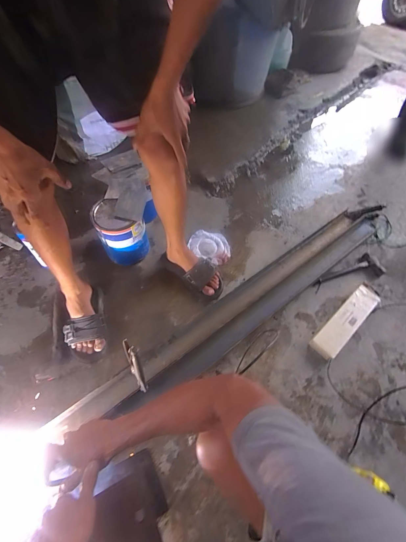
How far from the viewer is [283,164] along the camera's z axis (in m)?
1.35

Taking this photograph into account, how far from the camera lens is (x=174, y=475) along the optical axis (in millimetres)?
661

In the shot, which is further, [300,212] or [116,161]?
[300,212]

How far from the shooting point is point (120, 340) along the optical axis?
2.769ft

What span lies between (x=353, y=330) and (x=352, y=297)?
0.12 meters

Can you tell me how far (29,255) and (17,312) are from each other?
0.730 feet

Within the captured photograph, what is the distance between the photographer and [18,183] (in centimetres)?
44.1

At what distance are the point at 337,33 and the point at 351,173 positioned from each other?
1.10m

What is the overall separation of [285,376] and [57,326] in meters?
0.73

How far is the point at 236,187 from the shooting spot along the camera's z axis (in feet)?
4.10

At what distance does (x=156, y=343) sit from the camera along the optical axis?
2.717ft

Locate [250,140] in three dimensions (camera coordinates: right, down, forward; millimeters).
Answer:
(258, -710, 1433)

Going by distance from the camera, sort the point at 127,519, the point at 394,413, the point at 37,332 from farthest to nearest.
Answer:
the point at 37,332
the point at 394,413
the point at 127,519

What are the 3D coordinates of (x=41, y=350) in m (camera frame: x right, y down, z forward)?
(-0.492, 0.241, 0.804)

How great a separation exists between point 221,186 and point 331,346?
2.732 ft

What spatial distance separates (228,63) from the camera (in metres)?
1.28

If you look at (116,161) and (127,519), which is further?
(116,161)

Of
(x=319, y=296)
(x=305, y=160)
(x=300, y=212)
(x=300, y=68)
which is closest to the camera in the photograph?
(x=319, y=296)

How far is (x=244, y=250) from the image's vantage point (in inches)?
41.72

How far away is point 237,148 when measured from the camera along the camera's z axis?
55.11 inches

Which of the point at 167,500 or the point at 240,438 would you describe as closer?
the point at 240,438

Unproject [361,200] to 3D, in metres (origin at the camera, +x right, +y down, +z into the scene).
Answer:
(0.737, -0.330, 1.222)

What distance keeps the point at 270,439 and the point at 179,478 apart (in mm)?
515
